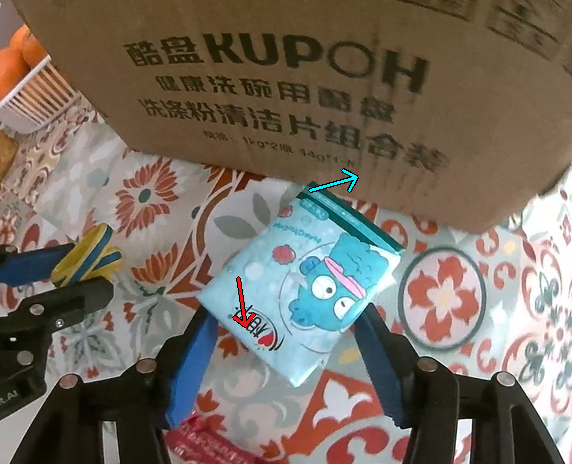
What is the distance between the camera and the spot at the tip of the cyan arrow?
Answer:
12 centimeters
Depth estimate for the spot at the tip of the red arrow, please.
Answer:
9 centimeters
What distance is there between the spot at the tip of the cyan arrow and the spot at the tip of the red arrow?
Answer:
8 centimeters
